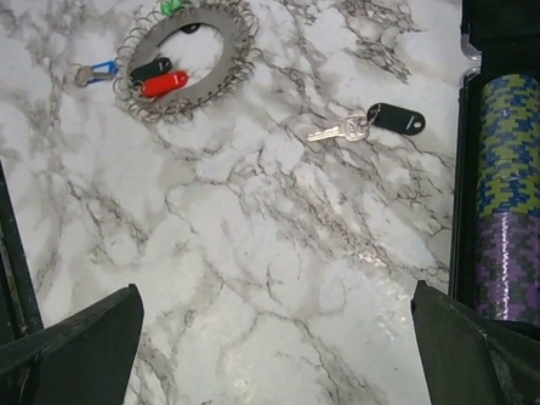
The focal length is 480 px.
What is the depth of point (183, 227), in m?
0.41
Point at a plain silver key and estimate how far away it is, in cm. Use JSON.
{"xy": [356, 125], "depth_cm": 39.6}
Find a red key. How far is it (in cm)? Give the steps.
Location: (155, 87)
Endpoints: (141, 93), (188, 75)
Size in the image = √((188 - 141)² + (93 - 75)²) = 50 px
Physical size ≈ 5.0 cm
Depth = focal length · physical size / size in the image = 480 · 5.0 / 50 = 48.0 cm
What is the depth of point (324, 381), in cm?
32.4
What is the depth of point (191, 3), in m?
0.52
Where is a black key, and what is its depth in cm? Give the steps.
Location: (391, 118)
Endpoints: (368, 111), (424, 127)
Size in the image = √((424 - 368)² + (127 - 111)²) = 58 px
Physical size ≈ 4.8 cm
Depth = focal length · physical size / size in the image = 480 · 4.8 / 58 = 39.7 cm
